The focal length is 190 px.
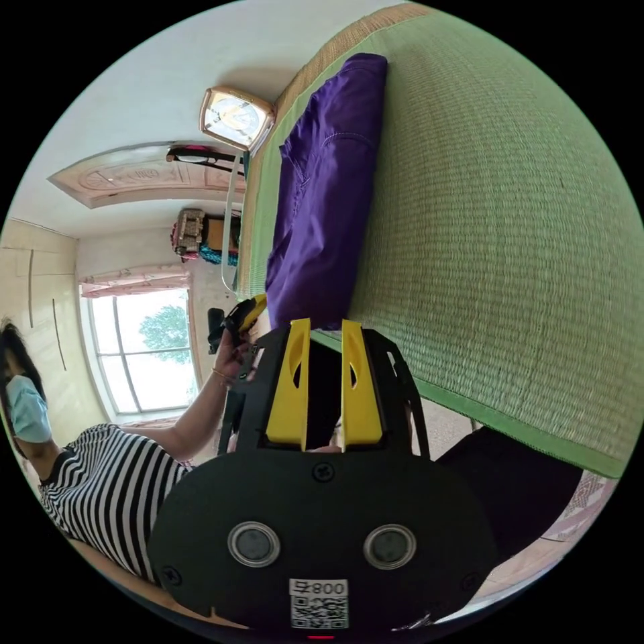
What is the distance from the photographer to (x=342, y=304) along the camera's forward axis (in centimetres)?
21.8

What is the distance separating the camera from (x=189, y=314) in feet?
8.01

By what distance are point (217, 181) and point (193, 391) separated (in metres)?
3.29

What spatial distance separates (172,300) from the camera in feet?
7.58

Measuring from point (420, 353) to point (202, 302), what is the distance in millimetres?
3049

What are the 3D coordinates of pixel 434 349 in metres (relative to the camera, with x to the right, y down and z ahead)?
(0.088, 0.018, 0.134)

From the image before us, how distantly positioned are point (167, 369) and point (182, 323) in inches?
35.49

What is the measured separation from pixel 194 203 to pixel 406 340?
230.7 cm

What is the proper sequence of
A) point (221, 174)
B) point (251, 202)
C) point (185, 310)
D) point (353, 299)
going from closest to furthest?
point (353, 299)
point (251, 202)
point (221, 174)
point (185, 310)

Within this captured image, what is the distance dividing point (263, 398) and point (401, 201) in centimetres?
19.9

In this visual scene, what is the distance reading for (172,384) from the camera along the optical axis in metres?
2.60

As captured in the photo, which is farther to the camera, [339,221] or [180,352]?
[180,352]

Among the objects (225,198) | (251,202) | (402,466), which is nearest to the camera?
(402,466)

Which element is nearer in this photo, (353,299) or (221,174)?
(353,299)

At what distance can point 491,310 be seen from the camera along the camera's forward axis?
0.10m

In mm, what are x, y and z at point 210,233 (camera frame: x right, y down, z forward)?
(-1307, -1091, 1782)

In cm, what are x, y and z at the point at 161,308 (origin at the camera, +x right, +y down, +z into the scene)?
(-251.4, -29.9, 224.8)

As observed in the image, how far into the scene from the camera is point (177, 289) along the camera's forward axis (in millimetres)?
2269

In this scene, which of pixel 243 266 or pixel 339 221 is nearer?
pixel 339 221

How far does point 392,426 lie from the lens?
0.06 m

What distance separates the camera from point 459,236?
0.11 meters

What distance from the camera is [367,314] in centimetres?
19.8

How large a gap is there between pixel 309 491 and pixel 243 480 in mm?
19
